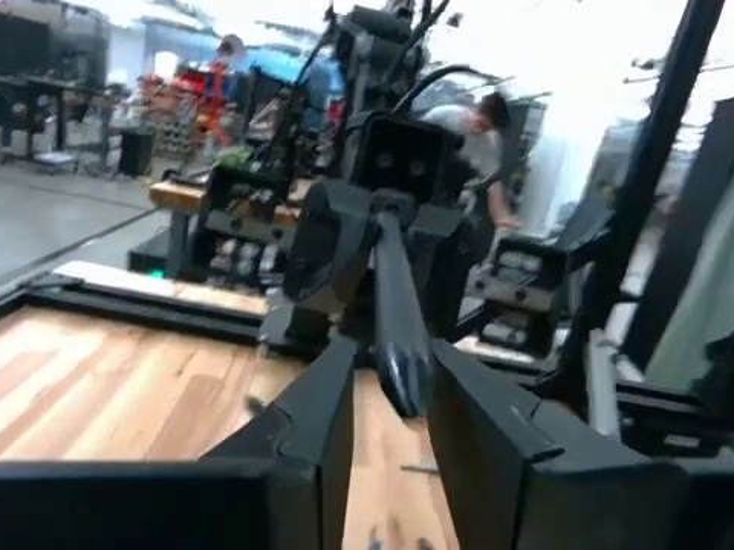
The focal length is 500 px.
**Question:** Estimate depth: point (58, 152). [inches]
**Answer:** 204.6 inches

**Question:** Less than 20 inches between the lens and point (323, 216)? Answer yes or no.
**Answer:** Yes

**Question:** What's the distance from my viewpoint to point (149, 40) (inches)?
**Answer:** 194.5 inches

